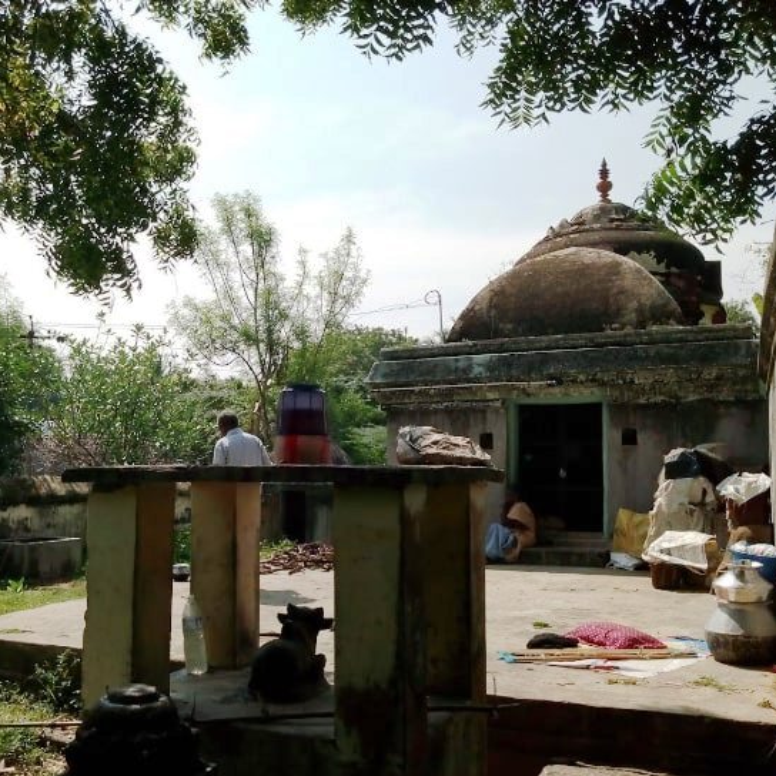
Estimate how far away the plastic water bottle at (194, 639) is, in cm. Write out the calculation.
Edges: (191, 594), (196, 675)
Actual size ≈ 35.9 cm
Size in pixels = √((196 − 191)² + (675 − 594)²) = 81 px
Focal length ≈ 910 px
Distance = focal length × actual size / size in pixels = 910 × 35.9 / 81 = 403.3 cm
